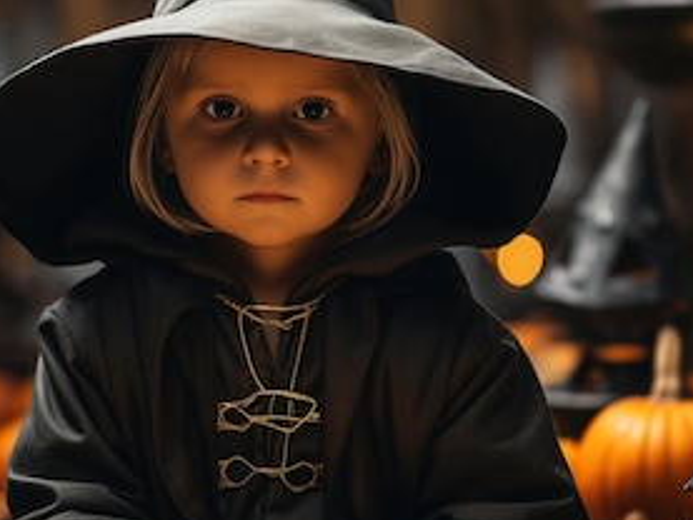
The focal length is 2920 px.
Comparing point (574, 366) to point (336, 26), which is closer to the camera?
point (336, 26)

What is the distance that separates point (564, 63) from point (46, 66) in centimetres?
470

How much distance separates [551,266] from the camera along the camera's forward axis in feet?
19.2

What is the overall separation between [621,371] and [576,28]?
2742mm

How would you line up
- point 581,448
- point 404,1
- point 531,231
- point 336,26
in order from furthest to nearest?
point 404,1 > point 531,231 > point 581,448 > point 336,26

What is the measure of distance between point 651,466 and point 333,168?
110 cm

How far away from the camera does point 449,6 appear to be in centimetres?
1236

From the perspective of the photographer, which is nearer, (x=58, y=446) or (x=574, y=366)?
(x=58, y=446)

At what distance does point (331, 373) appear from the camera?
437cm

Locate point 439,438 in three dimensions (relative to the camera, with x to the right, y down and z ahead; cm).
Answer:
(14, 27, 438)

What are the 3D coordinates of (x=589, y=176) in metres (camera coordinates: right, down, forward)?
(0.72, -0.25, 8.69)

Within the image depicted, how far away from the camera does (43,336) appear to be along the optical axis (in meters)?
4.48

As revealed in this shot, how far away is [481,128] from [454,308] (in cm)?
32

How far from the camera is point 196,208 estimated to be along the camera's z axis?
4.43m

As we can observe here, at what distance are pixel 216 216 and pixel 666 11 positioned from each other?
1.69m

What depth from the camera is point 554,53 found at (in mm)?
9310

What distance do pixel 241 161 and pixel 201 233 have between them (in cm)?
22

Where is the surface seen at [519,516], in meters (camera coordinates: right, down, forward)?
(0.25, 0.38, 4.30)

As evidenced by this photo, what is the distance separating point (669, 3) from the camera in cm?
578

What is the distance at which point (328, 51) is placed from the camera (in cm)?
422

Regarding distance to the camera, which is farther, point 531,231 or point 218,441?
point 531,231

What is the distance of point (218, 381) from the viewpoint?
4412mm

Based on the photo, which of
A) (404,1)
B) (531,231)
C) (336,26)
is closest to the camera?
(336,26)
